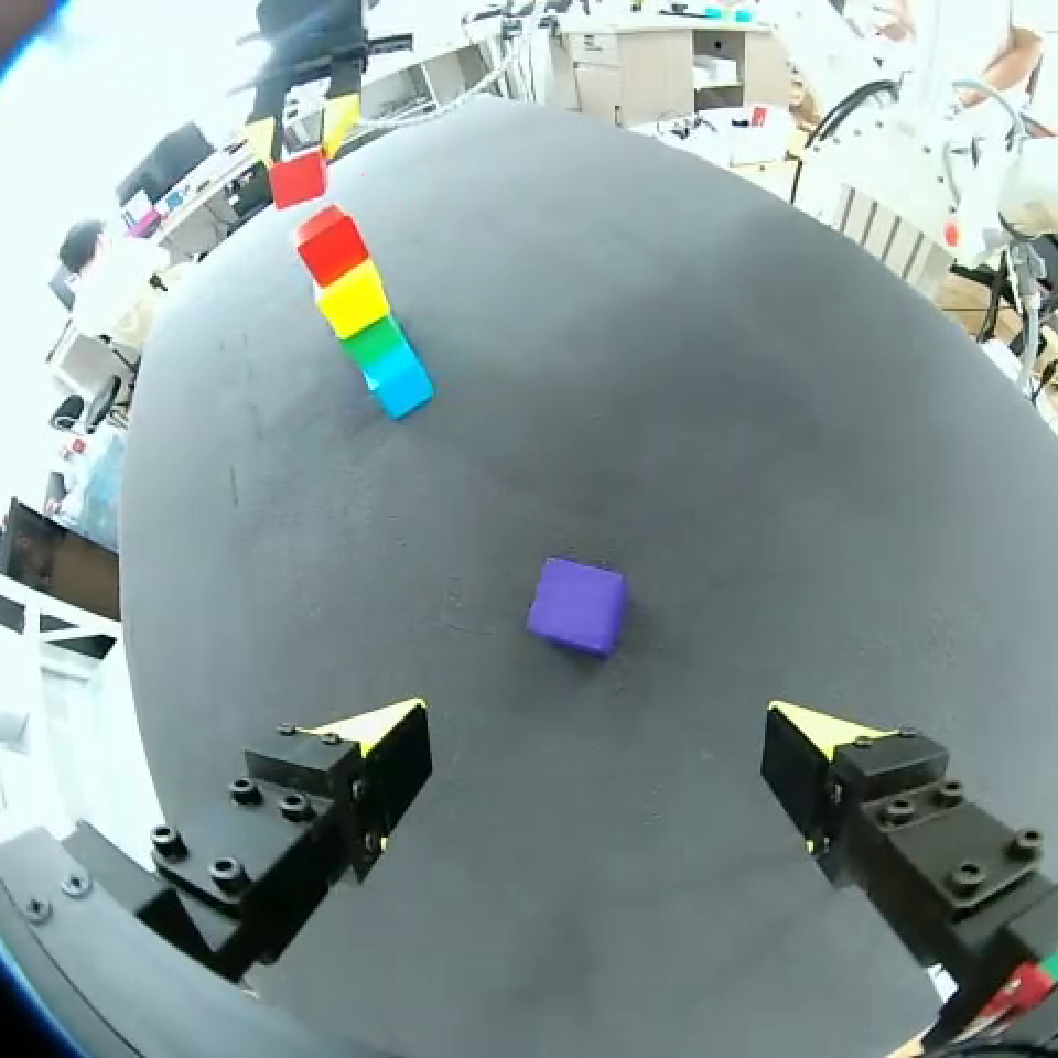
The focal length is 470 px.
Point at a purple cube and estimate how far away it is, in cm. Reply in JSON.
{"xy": [580, 600], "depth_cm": 17.4}
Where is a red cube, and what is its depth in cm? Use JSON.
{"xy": [331, 243], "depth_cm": 16.0}
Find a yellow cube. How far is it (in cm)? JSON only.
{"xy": [355, 298], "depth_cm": 18.5}
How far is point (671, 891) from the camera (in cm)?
15.4
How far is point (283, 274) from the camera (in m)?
0.359
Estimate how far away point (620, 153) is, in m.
0.355
